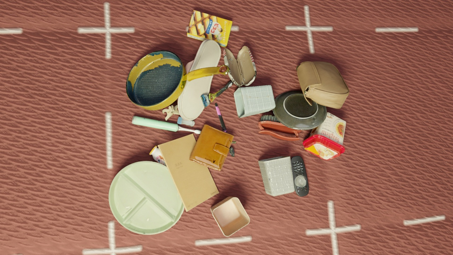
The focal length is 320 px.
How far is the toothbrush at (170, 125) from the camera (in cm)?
104.4
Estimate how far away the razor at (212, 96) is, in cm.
106.6
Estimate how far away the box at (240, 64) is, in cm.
105.6
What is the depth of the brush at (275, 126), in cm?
108.2
